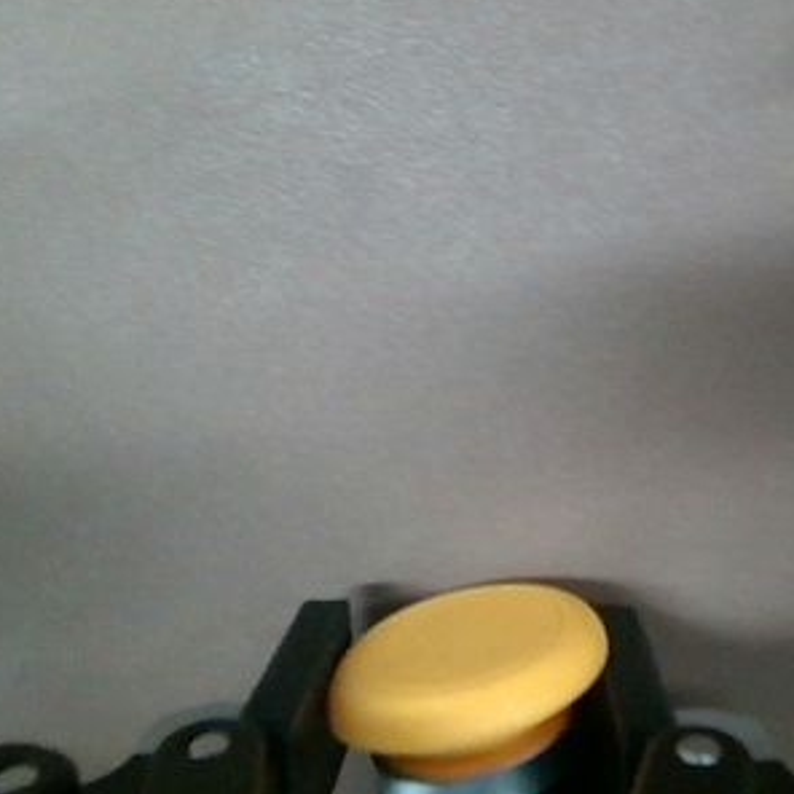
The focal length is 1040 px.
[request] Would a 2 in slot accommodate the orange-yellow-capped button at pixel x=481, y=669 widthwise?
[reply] Yes.
